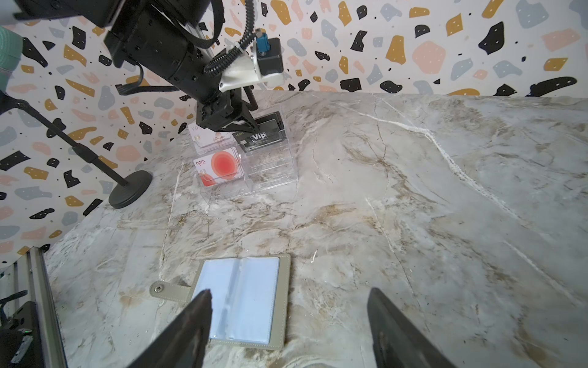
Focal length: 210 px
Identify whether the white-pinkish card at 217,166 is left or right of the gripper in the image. left
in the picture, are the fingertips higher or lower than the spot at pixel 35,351 higher
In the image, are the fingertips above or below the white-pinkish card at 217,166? below
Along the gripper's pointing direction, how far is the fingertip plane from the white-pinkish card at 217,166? 31 centimeters
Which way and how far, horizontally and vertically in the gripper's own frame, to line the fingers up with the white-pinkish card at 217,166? left: 15 centimeters, then down: 7 centimeters
